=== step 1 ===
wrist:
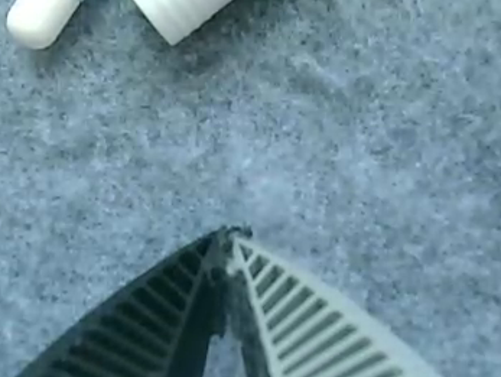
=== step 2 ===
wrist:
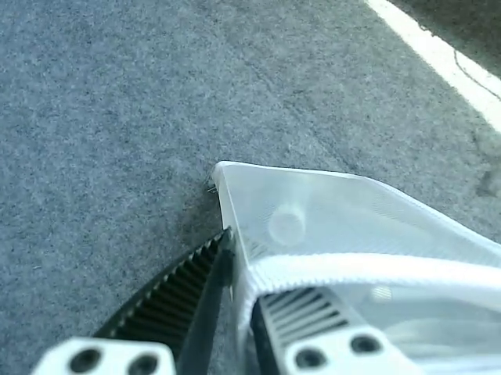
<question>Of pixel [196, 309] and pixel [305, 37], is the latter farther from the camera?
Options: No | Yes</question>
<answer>Yes</answer>
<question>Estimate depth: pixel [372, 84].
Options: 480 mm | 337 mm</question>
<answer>337 mm</answer>
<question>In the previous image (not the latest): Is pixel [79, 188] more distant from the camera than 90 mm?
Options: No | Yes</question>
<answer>Yes</answer>
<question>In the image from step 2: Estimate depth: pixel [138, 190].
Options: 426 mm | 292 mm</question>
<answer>292 mm</answer>
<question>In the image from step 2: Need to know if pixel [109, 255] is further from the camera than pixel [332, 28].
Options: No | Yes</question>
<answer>No</answer>
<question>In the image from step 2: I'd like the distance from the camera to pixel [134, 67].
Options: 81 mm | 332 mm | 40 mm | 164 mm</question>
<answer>332 mm</answer>
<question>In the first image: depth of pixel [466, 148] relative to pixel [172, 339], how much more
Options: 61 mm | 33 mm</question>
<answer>33 mm</answer>
